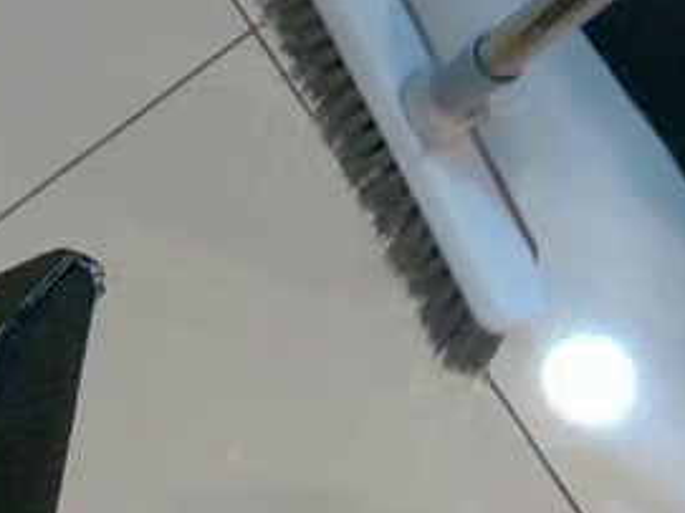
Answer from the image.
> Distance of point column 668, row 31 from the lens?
Roughly 622 millimetres.
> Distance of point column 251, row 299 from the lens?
Roughly 685 millimetres.
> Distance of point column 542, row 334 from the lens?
Roughly 658 millimetres.
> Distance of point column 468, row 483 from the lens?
Roughly 672 millimetres.
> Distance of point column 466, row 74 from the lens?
Roughly 536 millimetres.
